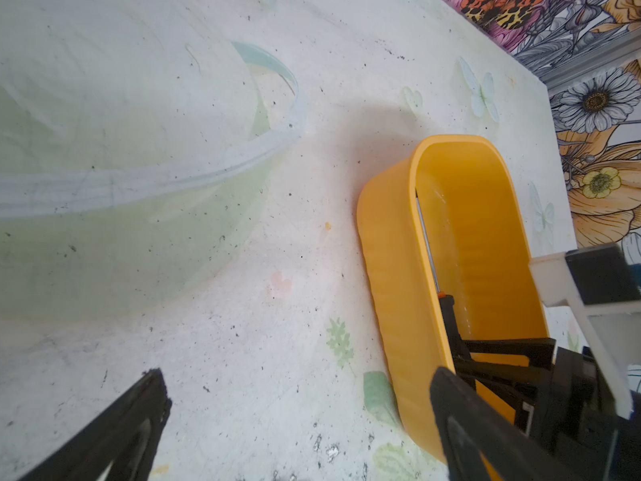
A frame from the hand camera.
[request] distance from camera to point <370, 169>, in millimeters? Answer in JSON.
[reply] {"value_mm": 253}
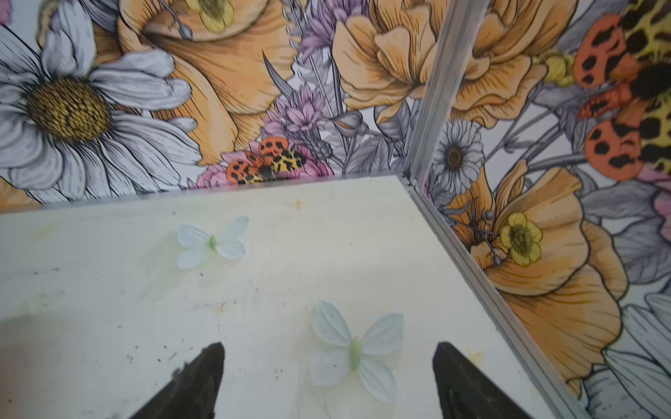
[request] distance from camera to point <588, 114>, in millimeters? Answer in JSON.
[reply] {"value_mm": 229}
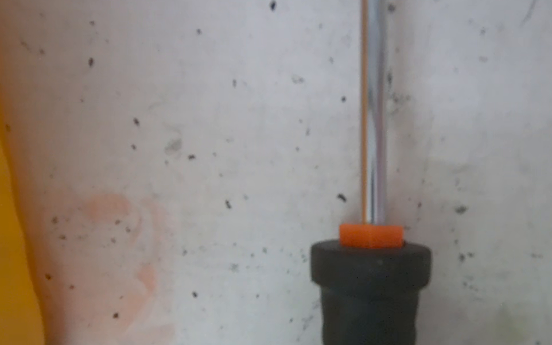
[request] distance from camera to point <449, 147>, in millimeters? Answer in JSON.
[reply] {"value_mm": 82}
